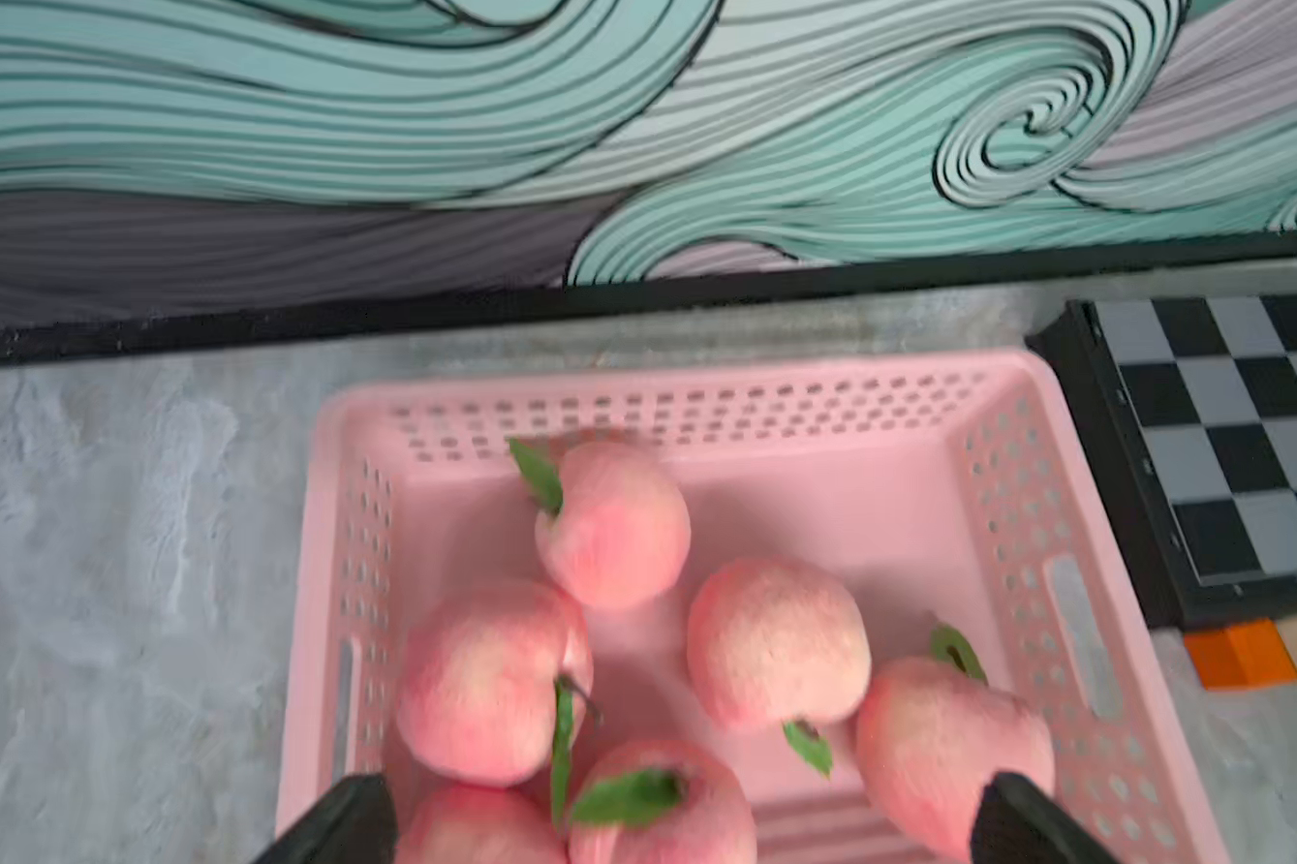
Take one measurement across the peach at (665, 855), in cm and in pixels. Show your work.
Real span ≈ 7.1 cm
Endpoints: (570, 855), (756, 855)
Span in pixels = 756 - 570 = 186 px
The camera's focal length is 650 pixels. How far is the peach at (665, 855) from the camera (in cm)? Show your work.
Depth = focal length × real span / span in pixels = 650 × 7.1 / 186 = 24.8 cm
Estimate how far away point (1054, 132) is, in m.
0.40
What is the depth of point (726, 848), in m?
0.24
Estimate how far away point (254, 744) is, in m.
0.29
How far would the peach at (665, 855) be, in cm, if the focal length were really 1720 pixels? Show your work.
Depth = focal length × real span / span in pixels = 1720 × 7.1 / 186 = 65.7 cm
